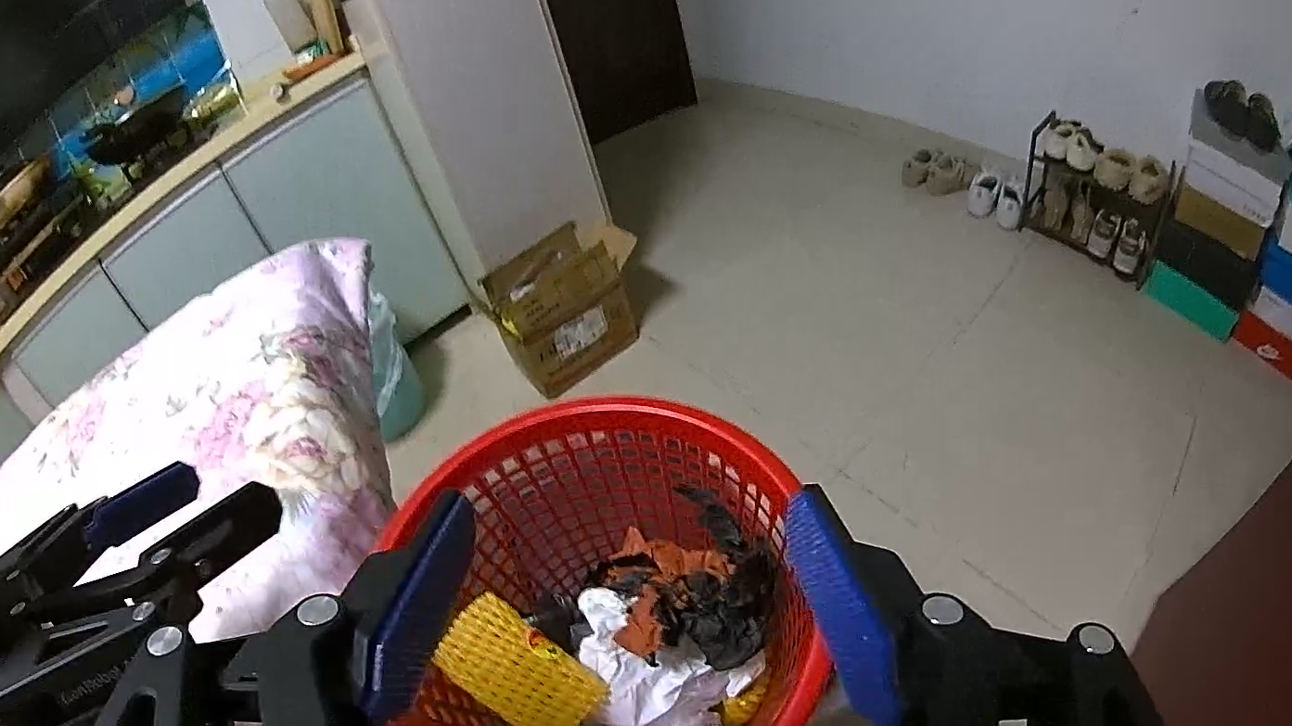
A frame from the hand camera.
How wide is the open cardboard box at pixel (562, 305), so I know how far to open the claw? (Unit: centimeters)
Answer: 28.4 cm.
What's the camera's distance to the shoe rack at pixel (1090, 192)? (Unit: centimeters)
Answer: 104.6 cm.
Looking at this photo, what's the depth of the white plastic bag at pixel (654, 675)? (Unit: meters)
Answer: 0.243 m.
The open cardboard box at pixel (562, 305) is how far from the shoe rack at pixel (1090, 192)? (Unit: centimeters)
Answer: 132.9 cm.
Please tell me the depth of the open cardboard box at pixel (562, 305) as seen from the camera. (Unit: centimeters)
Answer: 113.8 cm.
